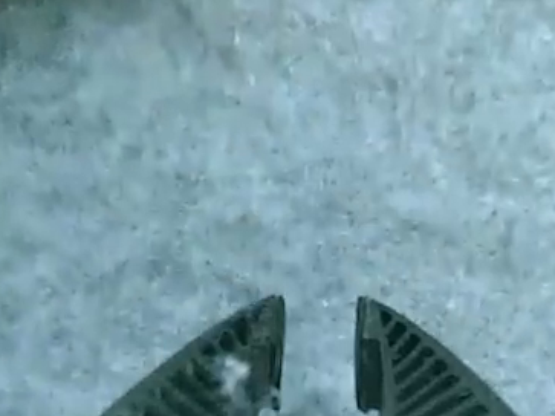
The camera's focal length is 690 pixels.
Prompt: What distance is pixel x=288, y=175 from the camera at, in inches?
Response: Pixel x=288, y=175 sits about 5.5 inches away.

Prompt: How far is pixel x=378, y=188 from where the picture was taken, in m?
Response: About 0.137 meters.

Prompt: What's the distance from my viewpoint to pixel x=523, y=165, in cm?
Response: Around 13.4 centimeters.

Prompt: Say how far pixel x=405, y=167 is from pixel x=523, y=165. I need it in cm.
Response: I get 2.4 centimeters.

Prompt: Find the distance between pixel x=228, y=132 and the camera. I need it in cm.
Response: Looks like 14.2 centimeters.

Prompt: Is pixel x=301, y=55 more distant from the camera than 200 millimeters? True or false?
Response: false

